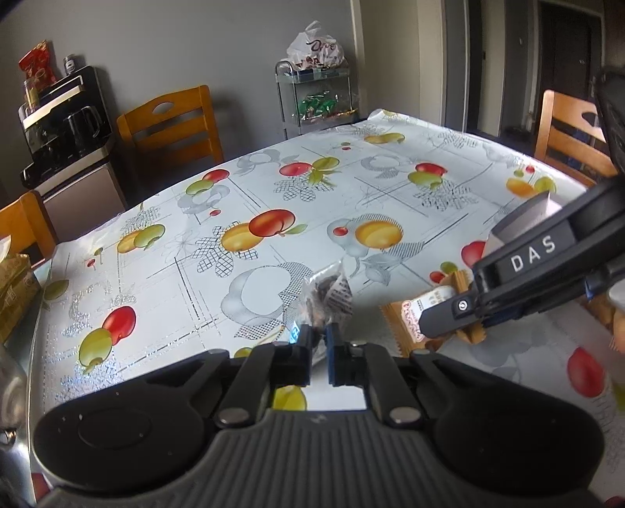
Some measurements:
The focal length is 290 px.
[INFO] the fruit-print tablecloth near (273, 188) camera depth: 446 mm.
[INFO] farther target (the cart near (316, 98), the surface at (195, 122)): The cart near (316, 98).
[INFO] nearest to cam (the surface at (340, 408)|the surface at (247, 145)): The surface at (340, 408).
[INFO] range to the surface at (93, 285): 319 mm.
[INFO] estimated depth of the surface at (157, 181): 1129 mm.
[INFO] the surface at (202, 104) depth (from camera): 1055 mm.
